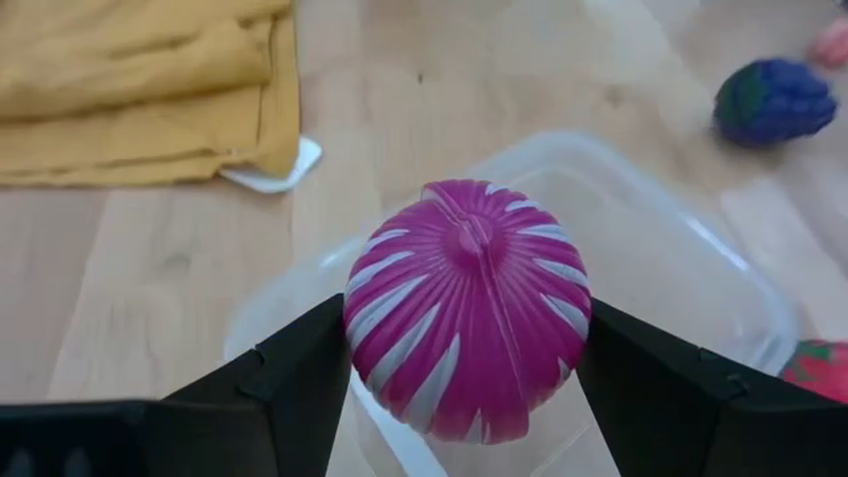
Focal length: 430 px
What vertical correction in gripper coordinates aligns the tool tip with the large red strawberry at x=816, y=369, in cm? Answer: down: 4.1 cm
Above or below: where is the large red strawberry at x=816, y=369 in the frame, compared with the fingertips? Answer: below
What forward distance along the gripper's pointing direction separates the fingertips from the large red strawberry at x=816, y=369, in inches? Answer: 1.3 in
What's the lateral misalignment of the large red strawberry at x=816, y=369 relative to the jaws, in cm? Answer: right: 13.2 cm
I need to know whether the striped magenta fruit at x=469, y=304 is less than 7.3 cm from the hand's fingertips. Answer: yep
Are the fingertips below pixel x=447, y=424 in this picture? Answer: nope
